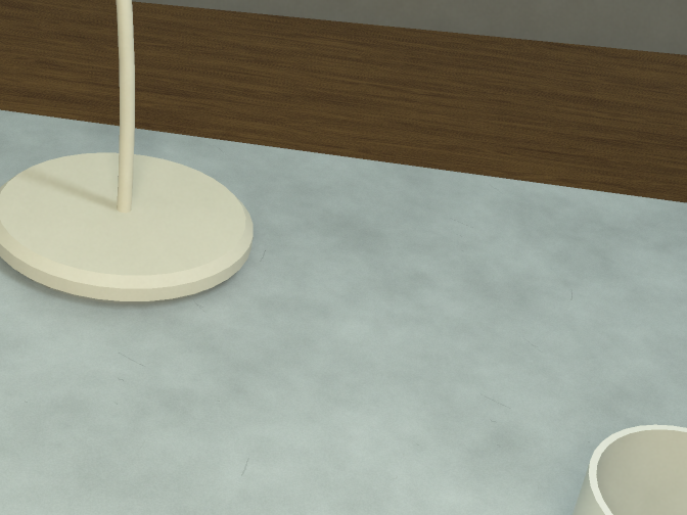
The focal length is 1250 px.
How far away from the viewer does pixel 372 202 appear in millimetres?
800

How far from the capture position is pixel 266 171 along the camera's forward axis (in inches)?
32.08

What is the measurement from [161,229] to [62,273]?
6.8 centimetres

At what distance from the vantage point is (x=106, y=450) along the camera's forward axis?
561 mm

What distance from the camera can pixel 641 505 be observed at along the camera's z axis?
0.527m

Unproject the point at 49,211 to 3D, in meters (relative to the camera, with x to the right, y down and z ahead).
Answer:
(-0.163, -0.026, 0.695)

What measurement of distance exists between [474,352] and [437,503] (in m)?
0.128

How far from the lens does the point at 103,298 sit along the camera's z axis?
2.140 feet

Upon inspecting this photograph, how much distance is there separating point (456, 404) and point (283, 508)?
124mm

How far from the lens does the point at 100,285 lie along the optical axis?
0.648m

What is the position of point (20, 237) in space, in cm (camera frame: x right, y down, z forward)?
(-17.2, -1.1, 66.7)

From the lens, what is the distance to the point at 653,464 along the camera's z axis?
1.691 feet

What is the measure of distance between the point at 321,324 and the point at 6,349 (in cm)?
16.4

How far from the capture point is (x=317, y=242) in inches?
29.39

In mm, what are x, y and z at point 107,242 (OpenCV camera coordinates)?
(-127, -8, 676)

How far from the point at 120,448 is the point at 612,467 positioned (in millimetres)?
218

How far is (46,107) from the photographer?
279.1cm

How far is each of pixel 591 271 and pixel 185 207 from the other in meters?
0.252
